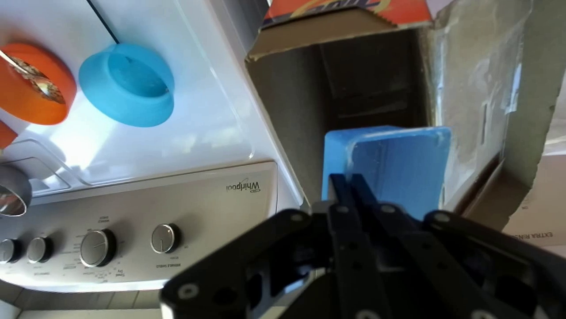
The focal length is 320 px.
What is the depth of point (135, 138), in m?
0.57
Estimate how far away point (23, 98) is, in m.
0.48
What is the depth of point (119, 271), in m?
0.59
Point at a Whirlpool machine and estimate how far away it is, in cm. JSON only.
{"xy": [177, 190], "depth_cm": 60.1}
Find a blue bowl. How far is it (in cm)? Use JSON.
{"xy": [128, 106], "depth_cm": 47.7}
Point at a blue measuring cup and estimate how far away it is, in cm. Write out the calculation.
Location: (400, 163)
Edges: (323, 167), (444, 173)
Size in pixels = √((444 − 323)² + (173 − 167)²) = 121 px
Physical size ≈ 7.0 cm
Distance from the camera = focal length × physical size / size in pixels = 320 × 7.0 / 121 = 18.5 cm
